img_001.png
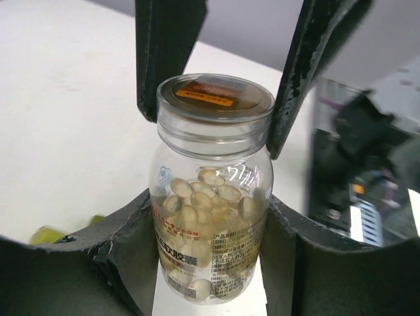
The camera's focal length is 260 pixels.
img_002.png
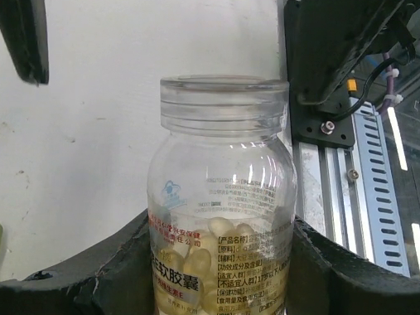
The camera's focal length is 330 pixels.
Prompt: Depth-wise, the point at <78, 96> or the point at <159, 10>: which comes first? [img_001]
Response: The point at <159, 10>.

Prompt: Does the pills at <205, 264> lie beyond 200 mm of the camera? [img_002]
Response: No.

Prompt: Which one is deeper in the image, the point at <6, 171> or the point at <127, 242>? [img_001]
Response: The point at <6, 171>.

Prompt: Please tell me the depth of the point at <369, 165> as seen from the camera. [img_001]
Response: 337 mm.

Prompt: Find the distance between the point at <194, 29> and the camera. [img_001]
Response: 100 mm.

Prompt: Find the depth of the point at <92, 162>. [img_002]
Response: 258 mm.

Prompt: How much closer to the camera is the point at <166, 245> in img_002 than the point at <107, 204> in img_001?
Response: 229 mm.

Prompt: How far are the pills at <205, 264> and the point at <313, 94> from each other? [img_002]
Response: 62 mm.

